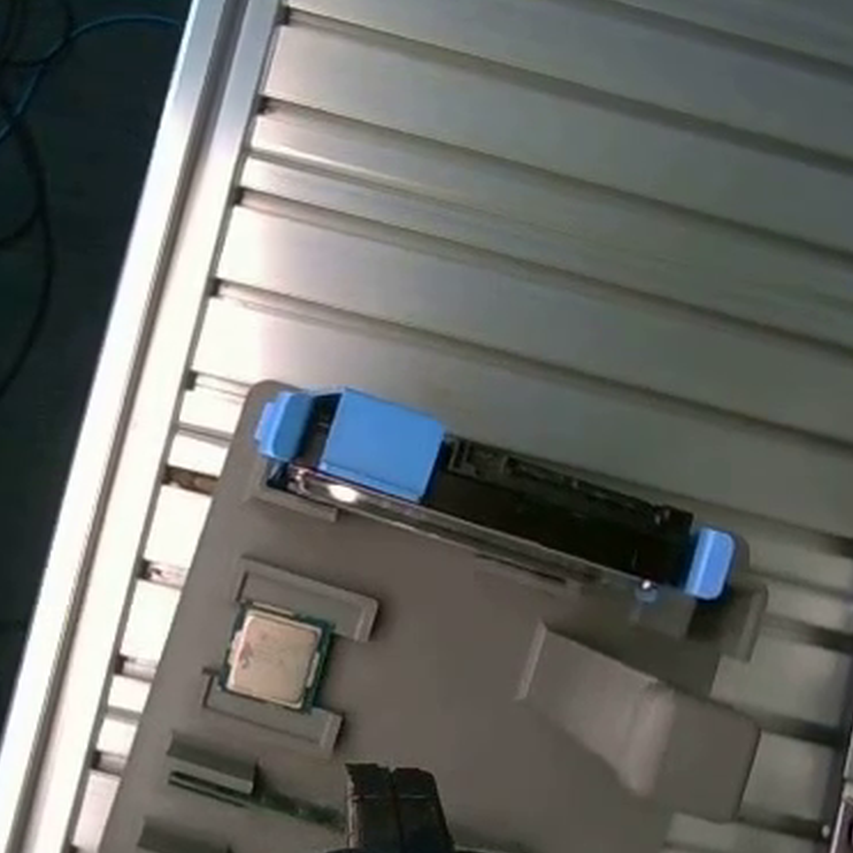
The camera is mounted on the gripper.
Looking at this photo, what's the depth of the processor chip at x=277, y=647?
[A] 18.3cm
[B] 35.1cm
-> [B]
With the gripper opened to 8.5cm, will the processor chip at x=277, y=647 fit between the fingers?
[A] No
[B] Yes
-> [B]
